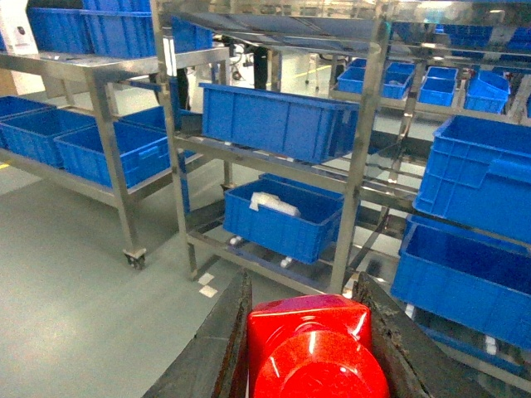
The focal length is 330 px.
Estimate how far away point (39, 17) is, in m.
1.440
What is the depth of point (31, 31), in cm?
142.1
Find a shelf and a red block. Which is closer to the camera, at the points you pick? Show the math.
Shelf: at (358, 166), depth ≈ 83.6 cm
Red block: at (314, 348), depth ≈ 6.9 cm
Compare the depths: 6.9 < 83.6
Answer: red block
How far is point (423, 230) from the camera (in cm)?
127.4
